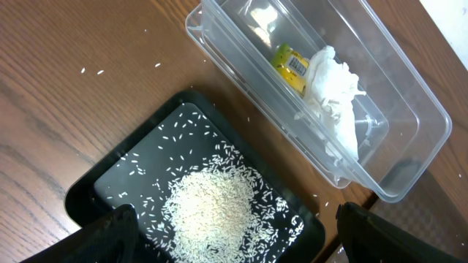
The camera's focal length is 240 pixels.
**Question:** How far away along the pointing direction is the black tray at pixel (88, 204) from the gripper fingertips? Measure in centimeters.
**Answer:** Around 13.5 centimeters.

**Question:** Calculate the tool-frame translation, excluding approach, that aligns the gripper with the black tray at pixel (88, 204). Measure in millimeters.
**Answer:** Left 169 millimeters and down 123 millimeters.

